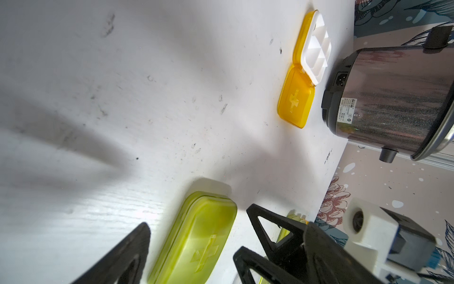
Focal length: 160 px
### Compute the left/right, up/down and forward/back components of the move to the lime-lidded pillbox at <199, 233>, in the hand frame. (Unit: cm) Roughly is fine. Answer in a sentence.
I'd say 3 centimetres left, 5 centimetres down and 3 centimetres forward.

